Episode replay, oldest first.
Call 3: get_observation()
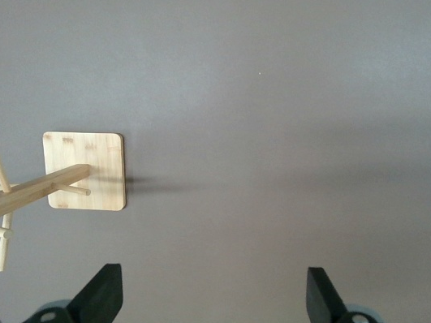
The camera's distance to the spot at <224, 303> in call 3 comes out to 70.0 centimetres.
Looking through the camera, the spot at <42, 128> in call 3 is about 67.0 centimetres away.
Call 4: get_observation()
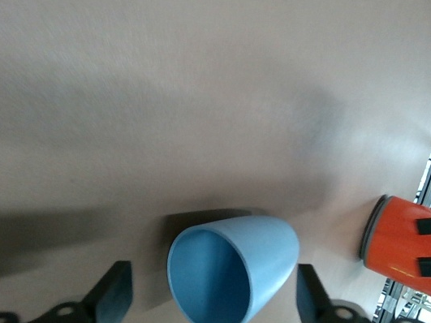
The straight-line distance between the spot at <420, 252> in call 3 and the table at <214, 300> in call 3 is 45.7 centimetres.
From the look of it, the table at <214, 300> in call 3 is 70.1 centimetres from the camera.
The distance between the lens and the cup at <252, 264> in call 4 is 19.4 centimetres.
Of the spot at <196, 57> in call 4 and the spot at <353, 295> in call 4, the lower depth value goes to the spot at <196, 57> in call 4.
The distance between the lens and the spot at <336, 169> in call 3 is 62.1 centimetres.
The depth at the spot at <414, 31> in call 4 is 51.6 centimetres.
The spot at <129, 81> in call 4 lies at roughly 18.2 centimetres from the camera.
